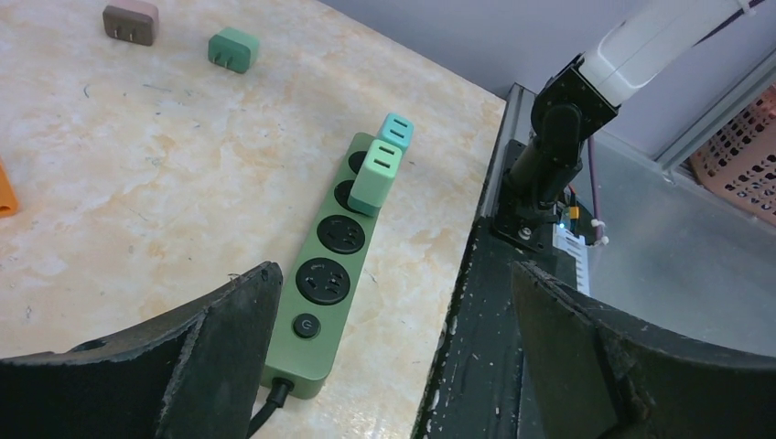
To line up the gripper with the plug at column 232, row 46, which way, right or left, should the plug be moved in the camera's view?
A) right
B) left
A)
In a camera frame with z pointing forward, is the z-offset from the dark green power strip to the plug positive or negative?
A) negative
B) positive
B)
Starting at the middle of the photo, does the path to the plug head towards or away from the right border?
A) away from
B) towards
A)
Relative to the plug, does the dark green power strip belong to the foreground or the background of the shot?
A) the foreground
B) the background
A)
